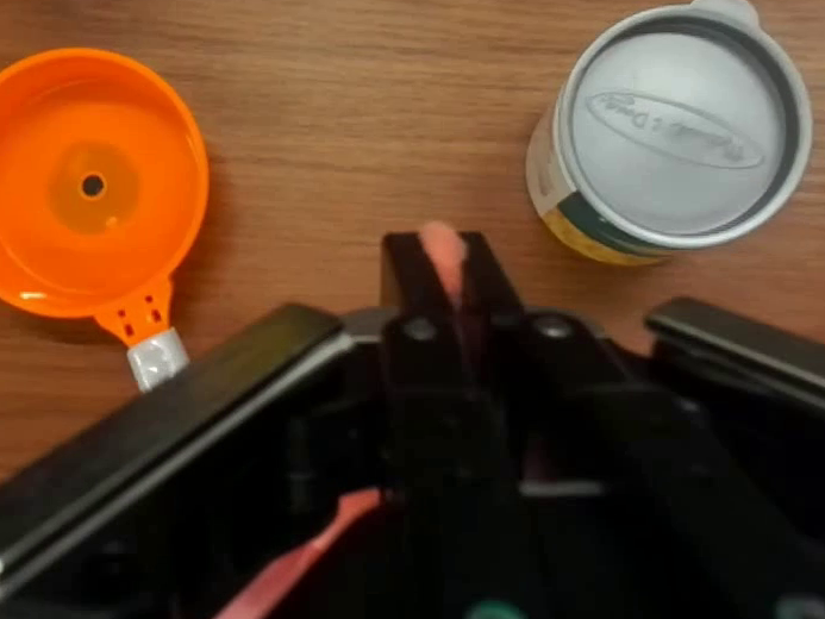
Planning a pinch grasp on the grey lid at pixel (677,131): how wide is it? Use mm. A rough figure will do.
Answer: 66 millimeters
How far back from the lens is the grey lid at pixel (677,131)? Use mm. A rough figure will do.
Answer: 243 millimeters
